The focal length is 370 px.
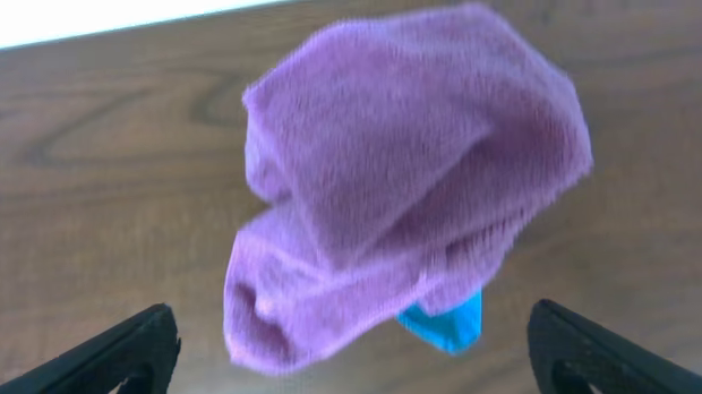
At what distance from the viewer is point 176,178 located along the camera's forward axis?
269mm

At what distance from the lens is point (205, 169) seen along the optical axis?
0.270 meters

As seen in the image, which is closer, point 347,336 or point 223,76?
point 347,336

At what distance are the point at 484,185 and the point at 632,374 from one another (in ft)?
0.400

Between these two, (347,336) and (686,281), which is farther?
(686,281)

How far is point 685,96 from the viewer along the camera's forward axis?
26.9cm

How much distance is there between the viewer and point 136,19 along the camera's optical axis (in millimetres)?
308

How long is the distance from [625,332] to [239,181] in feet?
0.895

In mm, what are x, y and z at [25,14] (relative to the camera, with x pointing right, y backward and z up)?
(-268, -296, 150)

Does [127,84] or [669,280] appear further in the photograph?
[127,84]

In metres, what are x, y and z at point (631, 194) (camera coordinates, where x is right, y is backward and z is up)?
(0.192, -0.252, 0.002)

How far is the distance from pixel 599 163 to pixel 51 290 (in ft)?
1.295

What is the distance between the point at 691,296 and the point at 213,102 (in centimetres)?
35.4

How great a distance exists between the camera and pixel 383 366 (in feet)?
0.755

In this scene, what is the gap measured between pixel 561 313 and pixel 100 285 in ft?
0.920

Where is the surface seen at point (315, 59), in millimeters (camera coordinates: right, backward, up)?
(-19, -193, 73)

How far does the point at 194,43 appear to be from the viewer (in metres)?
0.301

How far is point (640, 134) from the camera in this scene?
263mm

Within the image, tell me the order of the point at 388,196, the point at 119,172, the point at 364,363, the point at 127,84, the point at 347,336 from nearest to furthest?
the point at 388,196 → the point at 347,336 → the point at 364,363 → the point at 119,172 → the point at 127,84

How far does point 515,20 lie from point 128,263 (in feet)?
1.133

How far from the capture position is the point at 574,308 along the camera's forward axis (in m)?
0.234

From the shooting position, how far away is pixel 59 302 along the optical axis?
9.80 inches

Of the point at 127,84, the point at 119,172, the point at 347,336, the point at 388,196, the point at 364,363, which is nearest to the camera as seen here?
the point at 388,196
